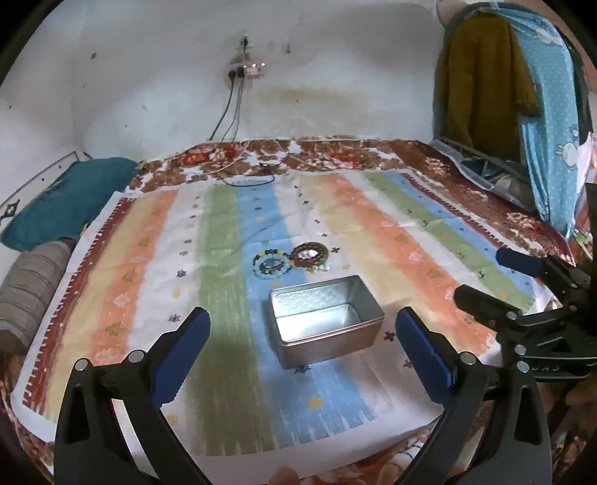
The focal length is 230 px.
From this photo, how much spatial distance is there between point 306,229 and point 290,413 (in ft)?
1.356

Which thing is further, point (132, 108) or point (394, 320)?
point (132, 108)

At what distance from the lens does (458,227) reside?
2.040 feet

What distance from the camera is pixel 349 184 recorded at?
2.685 ft

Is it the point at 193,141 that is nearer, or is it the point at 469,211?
the point at 469,211

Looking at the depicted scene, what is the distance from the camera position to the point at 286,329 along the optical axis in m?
0.335

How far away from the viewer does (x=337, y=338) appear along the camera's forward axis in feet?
0.879

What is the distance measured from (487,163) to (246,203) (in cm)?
123.8

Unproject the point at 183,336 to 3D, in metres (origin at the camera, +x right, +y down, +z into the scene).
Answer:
(-0.050, 0.038, 0.083)

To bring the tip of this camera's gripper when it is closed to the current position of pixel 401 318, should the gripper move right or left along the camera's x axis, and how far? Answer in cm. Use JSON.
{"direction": "right", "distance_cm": 5.0}

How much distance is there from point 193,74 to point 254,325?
1092 millimetres

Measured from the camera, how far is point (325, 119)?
105.0 centimetres

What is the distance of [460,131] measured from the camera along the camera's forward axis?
0.982m

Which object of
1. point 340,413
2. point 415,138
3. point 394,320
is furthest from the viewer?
point 415,138

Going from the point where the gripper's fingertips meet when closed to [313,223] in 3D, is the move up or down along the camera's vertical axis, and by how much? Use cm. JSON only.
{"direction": "up", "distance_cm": 9.2}

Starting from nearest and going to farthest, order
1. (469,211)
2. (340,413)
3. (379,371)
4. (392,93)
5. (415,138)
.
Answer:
(340,413)
(379,371)
(469,211)
(392,93)
(415,138)

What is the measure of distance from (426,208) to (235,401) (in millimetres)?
781

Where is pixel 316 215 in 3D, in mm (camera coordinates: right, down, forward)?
(37, -82, 612)

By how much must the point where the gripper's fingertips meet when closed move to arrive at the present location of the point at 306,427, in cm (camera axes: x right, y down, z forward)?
(0.5, 17.7, 7.7)

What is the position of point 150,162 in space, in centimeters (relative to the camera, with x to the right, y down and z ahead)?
(-73.8, -40.6, 87.9)

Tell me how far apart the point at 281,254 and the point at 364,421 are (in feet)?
1.170

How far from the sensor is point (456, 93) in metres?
0.849

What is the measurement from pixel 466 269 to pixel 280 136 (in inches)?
39.03

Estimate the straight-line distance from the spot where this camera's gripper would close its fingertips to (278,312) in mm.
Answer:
226

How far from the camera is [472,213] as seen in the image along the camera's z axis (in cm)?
71.6

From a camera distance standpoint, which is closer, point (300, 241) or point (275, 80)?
point (300, 241)

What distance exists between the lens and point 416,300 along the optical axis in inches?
15.14
